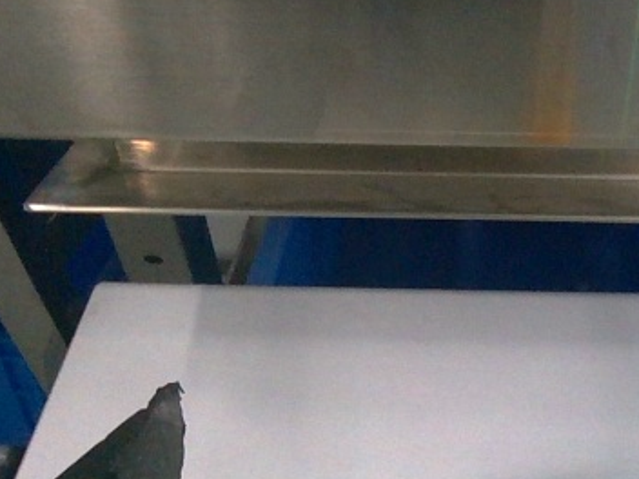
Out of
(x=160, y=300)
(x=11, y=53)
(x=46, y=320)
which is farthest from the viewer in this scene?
(x=46, y=320)

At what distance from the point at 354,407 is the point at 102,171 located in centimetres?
14.3

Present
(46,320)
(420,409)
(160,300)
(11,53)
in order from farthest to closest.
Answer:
1. (46,320)
2. (160,300)
3. (420,409)
4. (11,53)

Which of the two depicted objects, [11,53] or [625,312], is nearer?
[11,53]

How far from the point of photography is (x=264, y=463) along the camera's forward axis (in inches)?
11.57

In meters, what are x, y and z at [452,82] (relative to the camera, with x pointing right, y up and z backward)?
(0.044, 0.052, -0.241)

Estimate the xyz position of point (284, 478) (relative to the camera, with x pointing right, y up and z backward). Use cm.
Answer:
(-1.4, -9.4, -28.8)

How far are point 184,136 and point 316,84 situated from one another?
0.172 ft

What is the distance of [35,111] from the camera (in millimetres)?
270

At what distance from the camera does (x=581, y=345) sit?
1.063 ft

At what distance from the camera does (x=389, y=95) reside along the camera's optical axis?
247mm

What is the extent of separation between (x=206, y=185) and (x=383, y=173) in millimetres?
71

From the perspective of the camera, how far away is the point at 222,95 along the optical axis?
0.256 meters

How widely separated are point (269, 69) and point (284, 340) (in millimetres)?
138

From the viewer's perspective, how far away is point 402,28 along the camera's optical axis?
0.766ft

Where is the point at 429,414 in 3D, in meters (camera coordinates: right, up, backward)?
(0.046, -0.074, -0.303)

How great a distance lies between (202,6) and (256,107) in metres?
0.037

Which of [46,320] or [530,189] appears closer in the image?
[530,189]

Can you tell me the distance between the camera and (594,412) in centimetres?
29.6

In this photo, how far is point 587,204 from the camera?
0.275 meters

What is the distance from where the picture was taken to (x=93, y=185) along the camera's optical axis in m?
0.308

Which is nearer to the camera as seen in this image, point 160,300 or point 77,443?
point 77,443

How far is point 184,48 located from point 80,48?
0.034 m
